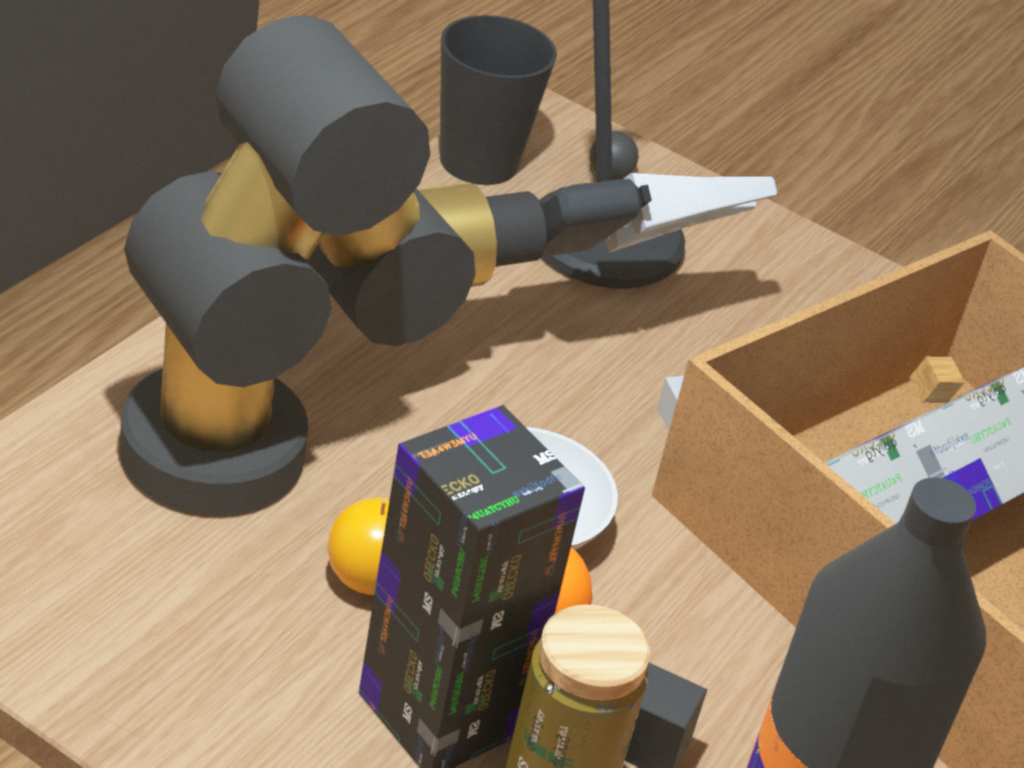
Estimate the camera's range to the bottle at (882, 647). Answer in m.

0.96 m

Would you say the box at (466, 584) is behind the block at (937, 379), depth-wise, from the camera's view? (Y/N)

N

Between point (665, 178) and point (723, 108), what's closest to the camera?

point (665, 178)

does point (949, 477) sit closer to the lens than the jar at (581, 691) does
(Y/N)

N

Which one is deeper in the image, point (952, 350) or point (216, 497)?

point (952, 350)

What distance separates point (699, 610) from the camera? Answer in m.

1.31 m

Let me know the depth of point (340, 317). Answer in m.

1.48 m

